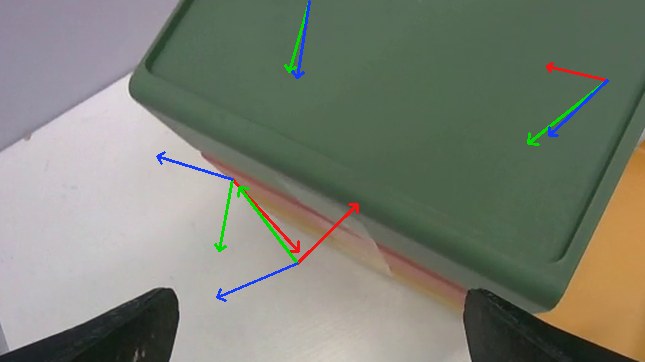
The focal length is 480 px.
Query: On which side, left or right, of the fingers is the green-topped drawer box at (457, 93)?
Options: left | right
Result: right
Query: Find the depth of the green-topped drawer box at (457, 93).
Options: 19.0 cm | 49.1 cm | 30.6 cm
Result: 19.0 cm
